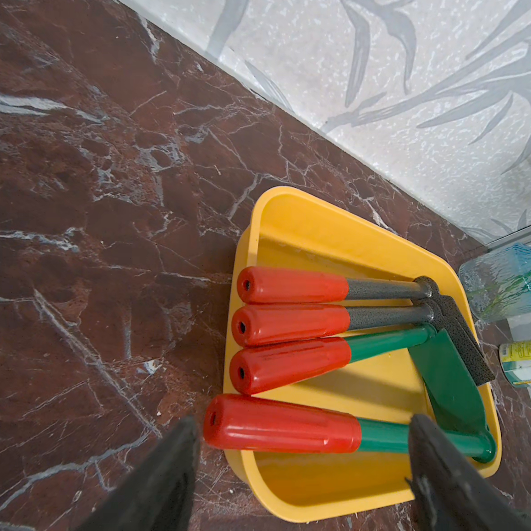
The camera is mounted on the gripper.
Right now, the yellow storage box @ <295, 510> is 138 mm from the gripper tips.
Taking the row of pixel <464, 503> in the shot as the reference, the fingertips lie above it.
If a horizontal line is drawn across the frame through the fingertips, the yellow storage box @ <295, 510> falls below it.
